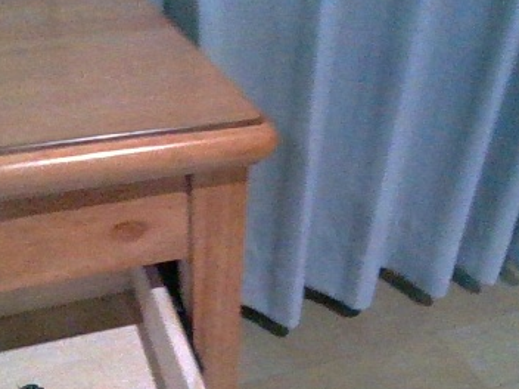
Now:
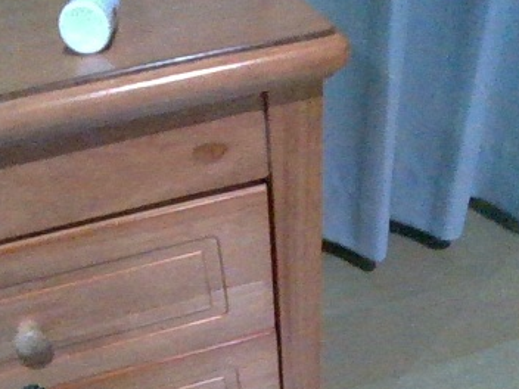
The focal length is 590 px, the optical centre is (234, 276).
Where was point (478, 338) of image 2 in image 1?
out of view
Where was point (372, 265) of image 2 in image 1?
[285, 331]
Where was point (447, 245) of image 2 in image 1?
[357, 313]
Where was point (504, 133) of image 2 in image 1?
[413, 210]
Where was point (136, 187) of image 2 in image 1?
[48, 262]
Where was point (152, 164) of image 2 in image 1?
[67, 239]
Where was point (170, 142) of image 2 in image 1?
[88, 218]
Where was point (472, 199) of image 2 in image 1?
[382, 270]
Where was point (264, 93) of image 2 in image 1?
[189, 175]
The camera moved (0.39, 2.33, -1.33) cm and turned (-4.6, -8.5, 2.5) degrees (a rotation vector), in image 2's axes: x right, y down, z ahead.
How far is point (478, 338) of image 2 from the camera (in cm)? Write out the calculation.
In image 1: out of view, so can't triangulate
Depth ~ 80.1 cm
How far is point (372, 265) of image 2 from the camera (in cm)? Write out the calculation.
In image 1: (285, 331)
Lens distortion: small
Without the rotation = (285, 331) rotated by (4.6, 8.5, -2.5) degrees = (376, 280)
Disparity in y = 280 - 265 = 15 px
Pixels from centre = 280 - 276 = 4 px
Depth = (focal length * move down - pixels from centre * move ahead) / disparity = (590 * 2.33 - 4 * (-1.33)) / 15 = (1374.7 - (-5.32)) / 15 = 1380.02 / 15 = 92.0 cm
